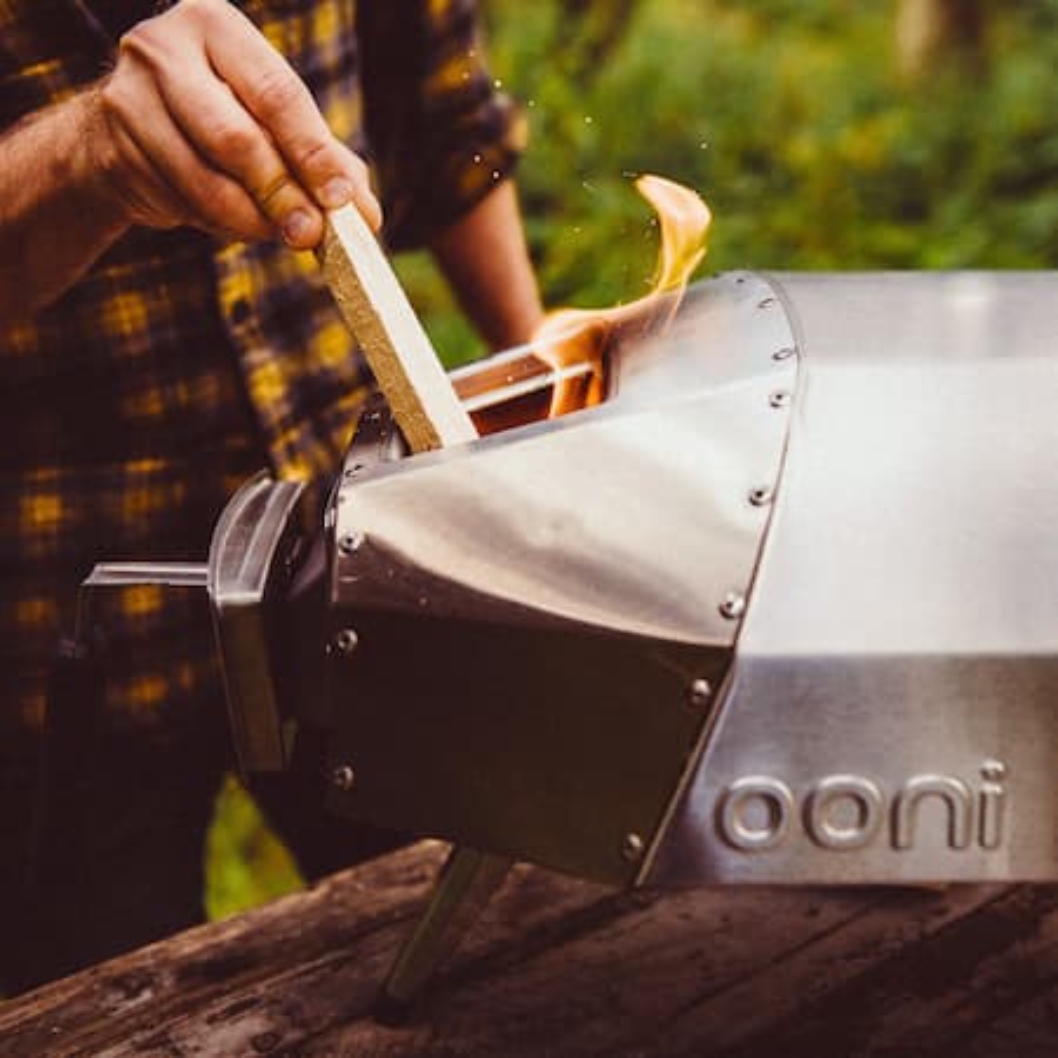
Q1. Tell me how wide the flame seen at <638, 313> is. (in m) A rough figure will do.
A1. 0.05m

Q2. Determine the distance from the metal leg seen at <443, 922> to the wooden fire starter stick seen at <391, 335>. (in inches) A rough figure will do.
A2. 11in

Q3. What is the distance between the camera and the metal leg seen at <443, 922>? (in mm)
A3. 1060mm

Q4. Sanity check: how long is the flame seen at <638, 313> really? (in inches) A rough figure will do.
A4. 5in

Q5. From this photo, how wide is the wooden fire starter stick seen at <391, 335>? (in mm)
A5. 25mm

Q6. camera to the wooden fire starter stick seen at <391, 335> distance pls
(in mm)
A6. 966mm

